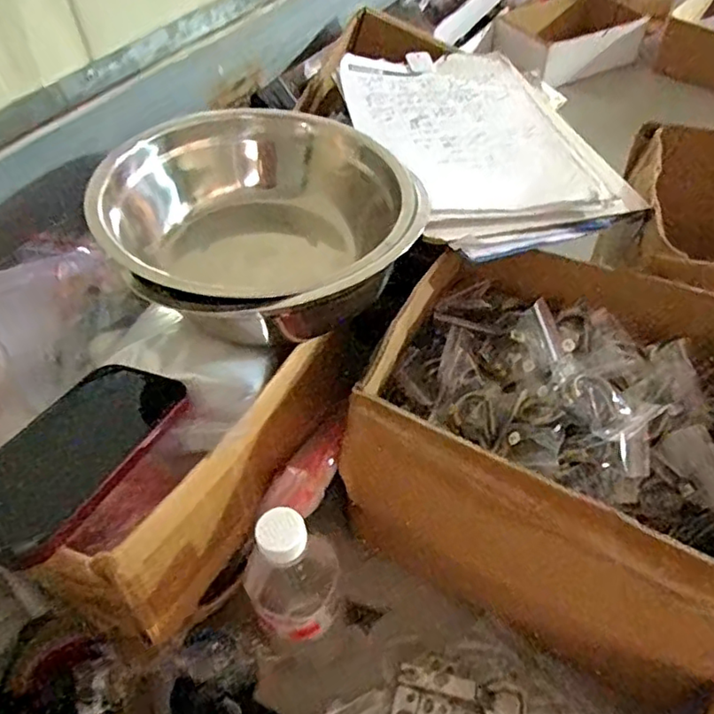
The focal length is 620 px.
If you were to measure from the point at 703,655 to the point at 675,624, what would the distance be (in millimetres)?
27

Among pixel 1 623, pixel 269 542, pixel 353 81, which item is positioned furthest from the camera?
pixel 353 81

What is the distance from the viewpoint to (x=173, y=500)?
1.251ft

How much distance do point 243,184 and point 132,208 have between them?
0.322ft

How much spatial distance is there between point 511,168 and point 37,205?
43.6 cm

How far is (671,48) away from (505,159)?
791mm

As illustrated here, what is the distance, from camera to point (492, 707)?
1.679ft

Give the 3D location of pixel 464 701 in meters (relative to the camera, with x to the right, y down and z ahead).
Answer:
(0.090, 0.287, 0.514)

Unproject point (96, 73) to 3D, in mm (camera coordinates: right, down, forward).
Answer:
(-223, -242, 527)

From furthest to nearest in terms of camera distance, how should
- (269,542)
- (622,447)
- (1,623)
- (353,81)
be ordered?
(353,81) > (1,623) > (622,447) > (269,542)

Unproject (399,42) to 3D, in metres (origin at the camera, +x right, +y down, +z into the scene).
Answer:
(0.054, -0.401, 0.784)

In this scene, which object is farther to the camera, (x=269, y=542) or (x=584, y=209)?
(x=584, y=209)

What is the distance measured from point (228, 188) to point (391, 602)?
1.327ft

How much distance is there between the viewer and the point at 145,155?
52.7cm

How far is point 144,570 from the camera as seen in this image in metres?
0.38

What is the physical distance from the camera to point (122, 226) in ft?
1.59

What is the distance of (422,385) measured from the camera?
1.776 feet

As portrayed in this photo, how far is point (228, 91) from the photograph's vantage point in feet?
2.18

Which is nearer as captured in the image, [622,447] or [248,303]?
[248,303]

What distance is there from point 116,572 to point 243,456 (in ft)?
0.38

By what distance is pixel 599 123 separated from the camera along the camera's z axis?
119.5 centimetres

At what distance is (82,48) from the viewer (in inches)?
19.63

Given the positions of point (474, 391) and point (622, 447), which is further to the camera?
point (474, 391)
